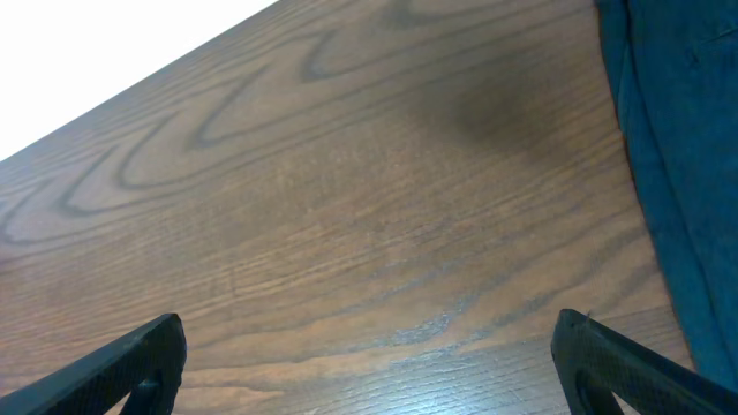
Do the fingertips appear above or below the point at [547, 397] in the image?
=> Above
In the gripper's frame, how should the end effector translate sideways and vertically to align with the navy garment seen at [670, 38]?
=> 7.5 inches to the right, 2.8 inches up
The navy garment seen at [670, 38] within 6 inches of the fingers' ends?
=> No
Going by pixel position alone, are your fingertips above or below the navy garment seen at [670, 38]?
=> Below
